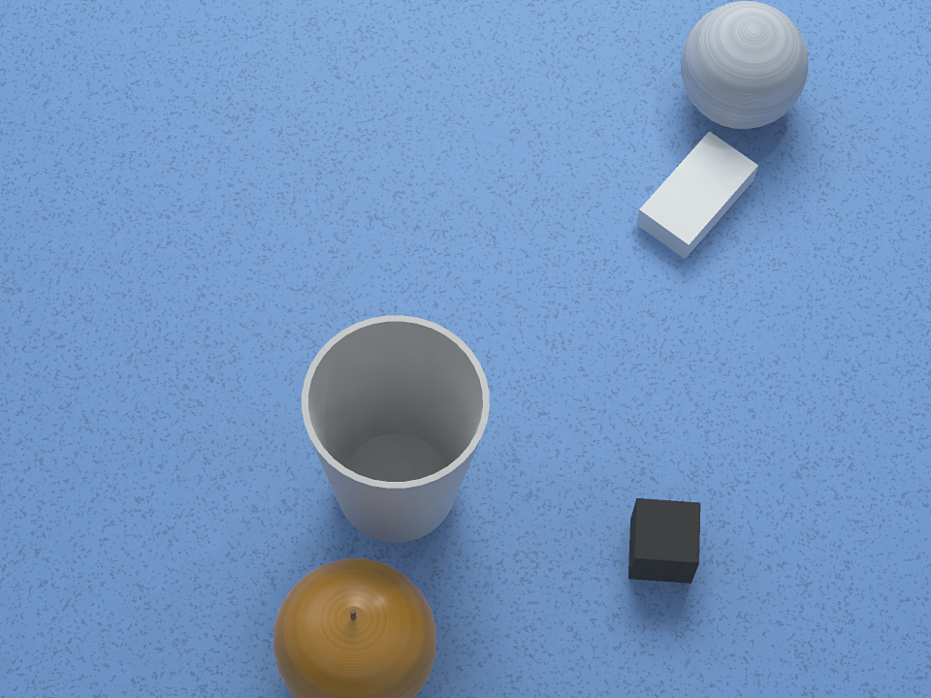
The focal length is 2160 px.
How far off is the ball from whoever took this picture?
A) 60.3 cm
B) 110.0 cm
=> B
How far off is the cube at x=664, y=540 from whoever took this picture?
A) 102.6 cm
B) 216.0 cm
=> A
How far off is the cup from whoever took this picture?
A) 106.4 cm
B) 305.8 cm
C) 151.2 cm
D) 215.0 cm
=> A
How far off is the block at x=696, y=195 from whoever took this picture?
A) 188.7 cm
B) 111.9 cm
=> B
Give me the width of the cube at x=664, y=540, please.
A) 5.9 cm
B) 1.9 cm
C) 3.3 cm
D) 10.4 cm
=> C
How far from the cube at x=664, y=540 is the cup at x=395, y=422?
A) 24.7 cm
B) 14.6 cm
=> B
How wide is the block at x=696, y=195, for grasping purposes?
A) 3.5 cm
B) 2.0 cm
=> A
